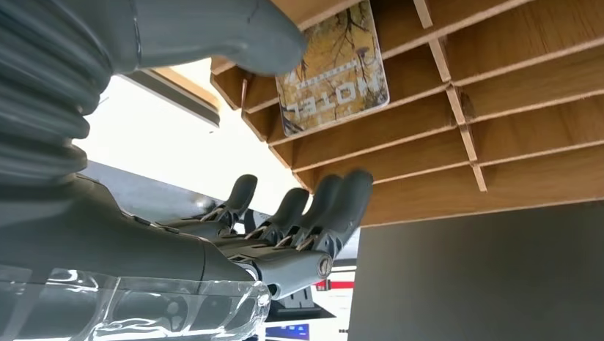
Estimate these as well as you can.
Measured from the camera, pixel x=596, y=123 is 138 mm away.
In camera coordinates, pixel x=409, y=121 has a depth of 162 mm.
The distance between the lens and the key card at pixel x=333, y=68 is 139 mm.
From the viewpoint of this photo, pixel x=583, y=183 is 155 mm away.
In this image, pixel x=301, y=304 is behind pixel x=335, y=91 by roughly 1295 mm.
